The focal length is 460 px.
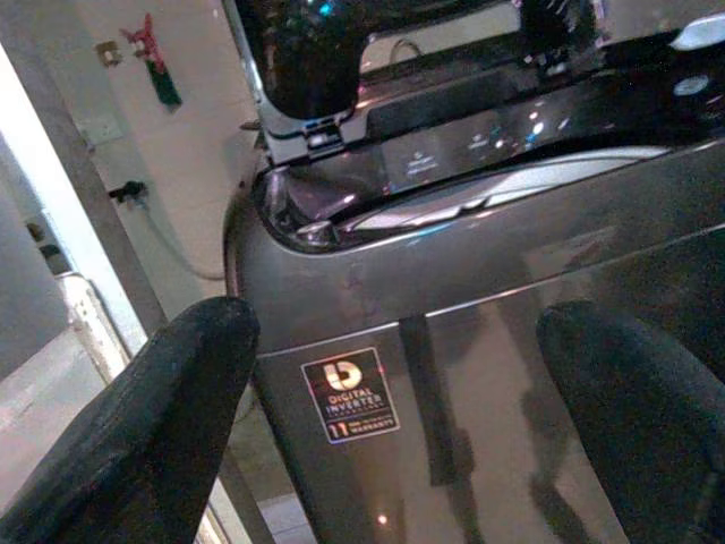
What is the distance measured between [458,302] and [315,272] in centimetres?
8.5

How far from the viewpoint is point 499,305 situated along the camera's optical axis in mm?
274

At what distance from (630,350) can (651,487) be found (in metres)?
0.021

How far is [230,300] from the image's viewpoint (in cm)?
9.9

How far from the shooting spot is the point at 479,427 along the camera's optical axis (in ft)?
0.975

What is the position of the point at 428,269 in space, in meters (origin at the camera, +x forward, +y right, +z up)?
(0.268, 0.035, 0.002)

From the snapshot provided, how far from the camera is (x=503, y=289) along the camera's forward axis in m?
0.272

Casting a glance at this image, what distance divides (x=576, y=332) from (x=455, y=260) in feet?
0.593

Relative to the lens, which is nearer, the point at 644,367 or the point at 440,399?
the point at 644,367

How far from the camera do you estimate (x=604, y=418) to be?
0.082 meters

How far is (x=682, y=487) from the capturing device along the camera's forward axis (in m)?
0.063

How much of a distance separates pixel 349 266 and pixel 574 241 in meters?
0.132

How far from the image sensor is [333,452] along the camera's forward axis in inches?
11.68

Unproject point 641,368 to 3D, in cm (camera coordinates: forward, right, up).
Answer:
(7.1, 4.2, -1.5)

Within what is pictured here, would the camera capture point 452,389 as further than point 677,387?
Yes

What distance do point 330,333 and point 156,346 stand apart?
7.87 inches

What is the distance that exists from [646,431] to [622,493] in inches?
0.54

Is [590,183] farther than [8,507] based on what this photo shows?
Yes

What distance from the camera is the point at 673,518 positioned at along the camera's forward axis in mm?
65

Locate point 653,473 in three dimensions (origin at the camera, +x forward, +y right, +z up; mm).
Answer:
(69, 43, -30)

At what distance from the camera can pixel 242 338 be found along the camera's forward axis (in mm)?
95
